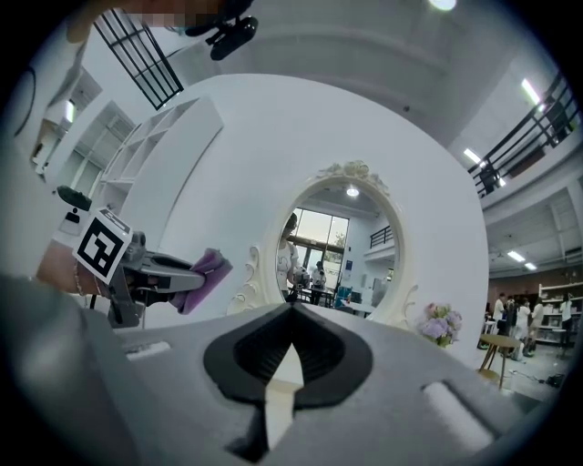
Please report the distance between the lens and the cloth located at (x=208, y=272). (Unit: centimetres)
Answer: Roughly 20.6 cm.
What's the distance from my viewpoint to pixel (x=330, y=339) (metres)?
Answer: Roughly 0.061 m.
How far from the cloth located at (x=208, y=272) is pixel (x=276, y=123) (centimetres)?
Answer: Roughly 88.5 cm.
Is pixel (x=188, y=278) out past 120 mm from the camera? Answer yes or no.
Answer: Yes.
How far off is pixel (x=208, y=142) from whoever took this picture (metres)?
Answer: Roughly 0.684 m.
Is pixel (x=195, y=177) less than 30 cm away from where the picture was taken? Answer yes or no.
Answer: No.
